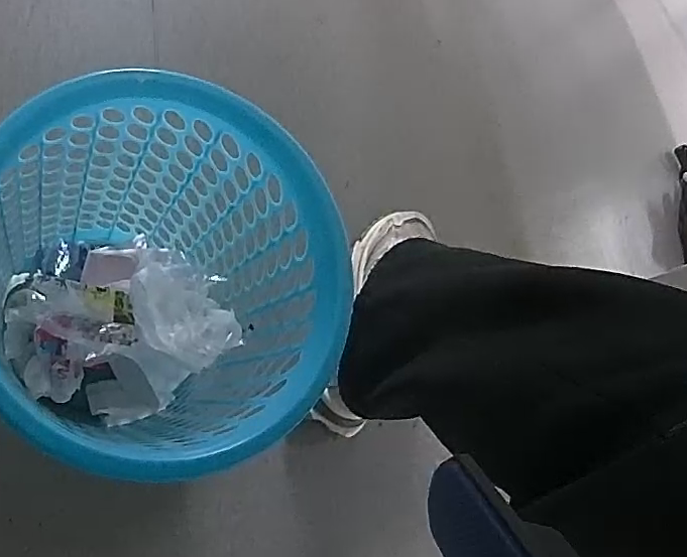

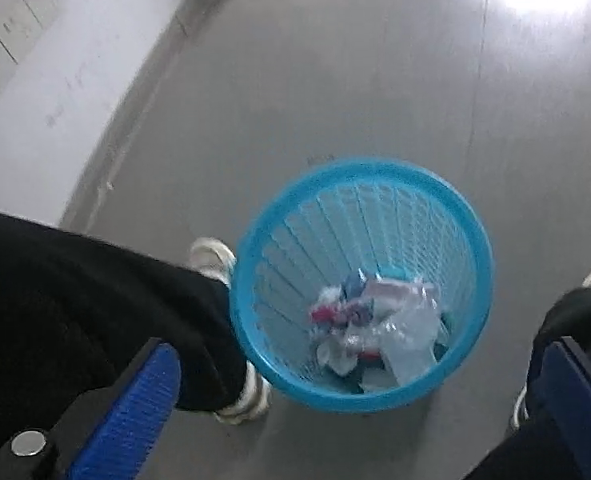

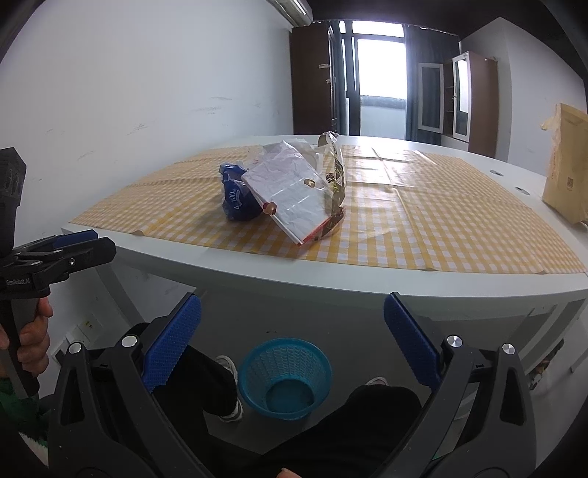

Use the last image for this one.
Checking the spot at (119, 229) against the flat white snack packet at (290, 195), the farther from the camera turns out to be the spot at (119, 229).
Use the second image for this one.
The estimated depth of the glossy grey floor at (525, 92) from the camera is 81 cm.
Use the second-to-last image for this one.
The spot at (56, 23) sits 78 cm from the camera.
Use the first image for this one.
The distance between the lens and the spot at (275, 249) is 48 cm.
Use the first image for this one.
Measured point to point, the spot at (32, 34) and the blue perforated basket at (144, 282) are 38 cm apart.
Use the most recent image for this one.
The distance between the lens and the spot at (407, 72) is 241 cm.
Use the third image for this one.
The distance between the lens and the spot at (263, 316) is 105 cm.
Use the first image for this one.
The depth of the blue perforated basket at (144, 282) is 46 cm.
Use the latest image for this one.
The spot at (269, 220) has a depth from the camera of 32 cm.
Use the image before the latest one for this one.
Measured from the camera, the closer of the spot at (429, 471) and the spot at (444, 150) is the spot at (429, 471).
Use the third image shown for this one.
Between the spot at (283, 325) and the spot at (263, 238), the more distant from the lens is the spot at (283, 325).
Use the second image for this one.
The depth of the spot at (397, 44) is 94 cm.
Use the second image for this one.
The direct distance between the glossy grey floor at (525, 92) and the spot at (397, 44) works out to 29 cm.
